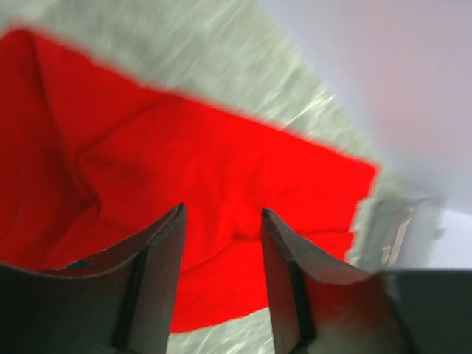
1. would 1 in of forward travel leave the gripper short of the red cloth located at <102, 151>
Yes.
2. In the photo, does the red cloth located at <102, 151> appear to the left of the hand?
Yes.
